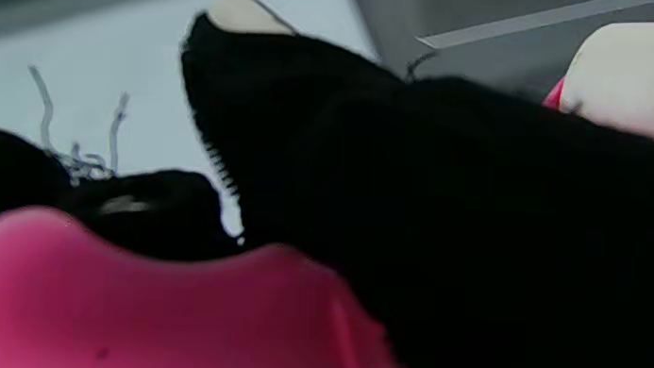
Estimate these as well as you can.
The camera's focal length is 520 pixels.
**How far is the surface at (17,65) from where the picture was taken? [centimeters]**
40.1 cm.

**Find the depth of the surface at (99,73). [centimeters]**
40.4 cm.

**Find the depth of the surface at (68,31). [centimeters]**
40.1 cm.

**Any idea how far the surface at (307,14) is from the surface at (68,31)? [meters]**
0.176 m.

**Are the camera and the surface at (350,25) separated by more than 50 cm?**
Nope.

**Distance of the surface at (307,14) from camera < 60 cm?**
Yep.

